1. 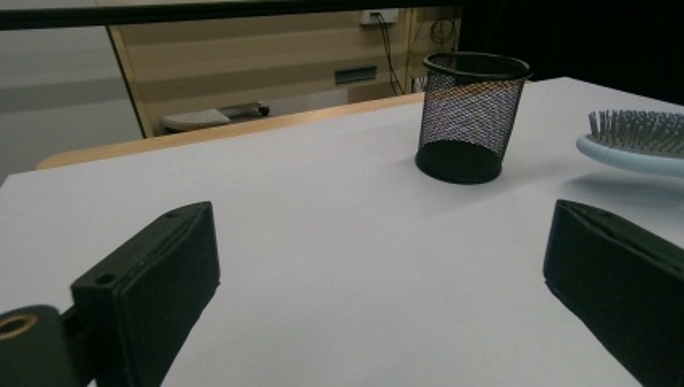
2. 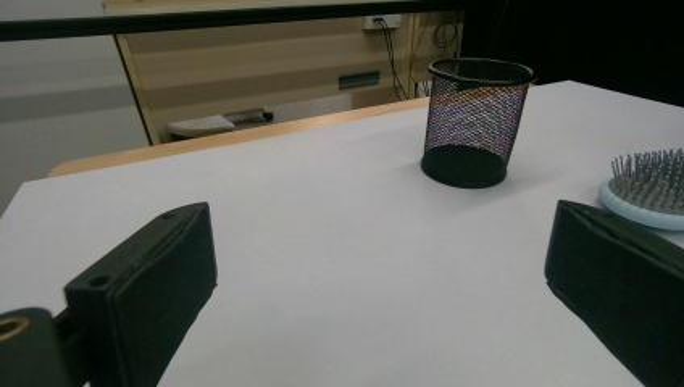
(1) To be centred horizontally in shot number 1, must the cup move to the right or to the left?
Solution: Left.
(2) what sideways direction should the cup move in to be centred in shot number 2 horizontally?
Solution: Left.
